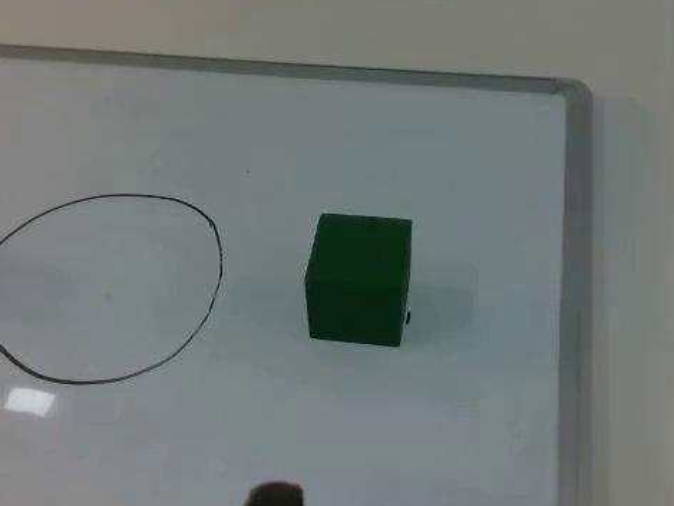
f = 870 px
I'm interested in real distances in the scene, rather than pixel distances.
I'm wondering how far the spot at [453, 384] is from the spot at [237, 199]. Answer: Around 19.1cm
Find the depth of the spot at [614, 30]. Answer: Around 65.2cm
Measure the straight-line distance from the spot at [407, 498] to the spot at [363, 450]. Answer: Around 3.3cm
